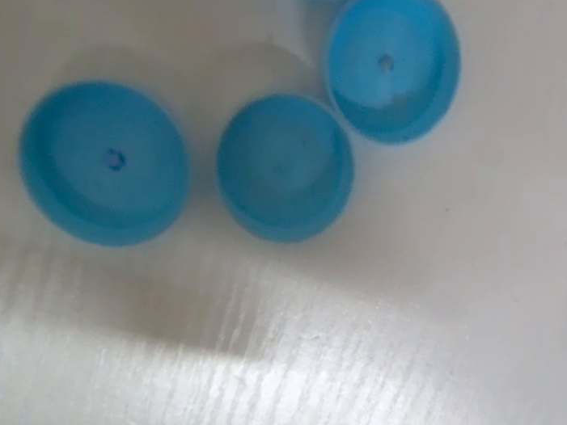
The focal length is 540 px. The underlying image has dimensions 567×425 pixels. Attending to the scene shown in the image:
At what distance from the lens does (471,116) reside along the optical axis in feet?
0.37

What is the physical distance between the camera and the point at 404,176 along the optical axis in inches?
4.52

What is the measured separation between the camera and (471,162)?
0.380ft

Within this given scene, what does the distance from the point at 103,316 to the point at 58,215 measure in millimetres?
22

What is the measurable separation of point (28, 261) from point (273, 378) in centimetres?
5.3

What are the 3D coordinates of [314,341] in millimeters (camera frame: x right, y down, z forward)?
(8, 28, 123)

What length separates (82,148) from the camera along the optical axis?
0.345 ft

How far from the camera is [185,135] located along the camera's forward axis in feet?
0.35

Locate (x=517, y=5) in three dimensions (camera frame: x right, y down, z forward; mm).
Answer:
(48, -39, 108)

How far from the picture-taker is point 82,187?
10.7 cm

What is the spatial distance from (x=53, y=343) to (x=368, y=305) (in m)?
0.06

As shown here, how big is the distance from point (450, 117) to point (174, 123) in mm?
54

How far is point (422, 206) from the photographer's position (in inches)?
4.61

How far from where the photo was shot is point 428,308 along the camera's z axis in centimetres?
12.4

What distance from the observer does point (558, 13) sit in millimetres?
109

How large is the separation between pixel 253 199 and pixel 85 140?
0.03 meters

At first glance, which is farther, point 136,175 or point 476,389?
point 476,389

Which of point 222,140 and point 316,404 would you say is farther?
point 316,404

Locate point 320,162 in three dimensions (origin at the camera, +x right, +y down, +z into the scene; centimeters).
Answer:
(0.8, -0.9, 10.9)
